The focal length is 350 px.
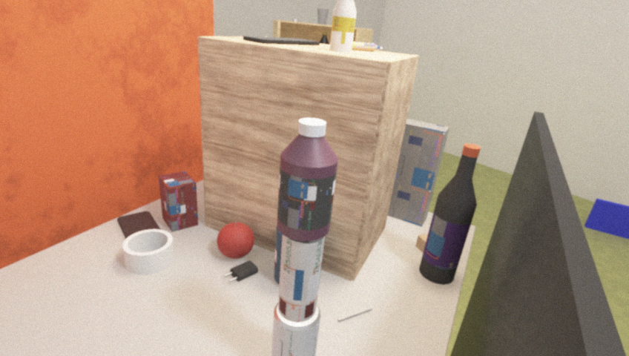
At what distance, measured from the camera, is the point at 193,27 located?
1.16 m

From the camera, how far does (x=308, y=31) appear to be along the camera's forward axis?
253.2cm

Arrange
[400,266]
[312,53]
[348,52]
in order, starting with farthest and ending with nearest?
1. [400,266]
2. [348,52]
3. [312,53]

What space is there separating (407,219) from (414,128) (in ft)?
0.85

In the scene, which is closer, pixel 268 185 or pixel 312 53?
pixel 312 53

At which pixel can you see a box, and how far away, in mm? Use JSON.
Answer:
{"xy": [179, 200], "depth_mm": 830}

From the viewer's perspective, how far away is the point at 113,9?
91.9 centimetres

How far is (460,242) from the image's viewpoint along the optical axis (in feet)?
2.37

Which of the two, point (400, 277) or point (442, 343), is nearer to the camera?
point (442, 343)

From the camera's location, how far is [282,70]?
2.136 ft

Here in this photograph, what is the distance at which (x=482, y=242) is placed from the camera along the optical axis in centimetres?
256.4

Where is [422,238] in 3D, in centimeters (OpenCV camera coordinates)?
(26.2, 14.7, 86.3)

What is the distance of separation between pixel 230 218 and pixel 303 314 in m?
0.42

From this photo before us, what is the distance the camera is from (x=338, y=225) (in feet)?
2.33

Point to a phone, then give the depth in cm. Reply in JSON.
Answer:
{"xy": [280, 41], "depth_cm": 71.5}

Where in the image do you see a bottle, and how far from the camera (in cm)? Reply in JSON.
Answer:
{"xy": [451, 222], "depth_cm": 70.3}

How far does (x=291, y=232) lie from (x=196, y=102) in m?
0.99

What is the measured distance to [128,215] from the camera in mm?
885

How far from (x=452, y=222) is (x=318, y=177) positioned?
0.43 metres

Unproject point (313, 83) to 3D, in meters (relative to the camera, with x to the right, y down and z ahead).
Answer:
(-0.002, -0.169, 0.633)
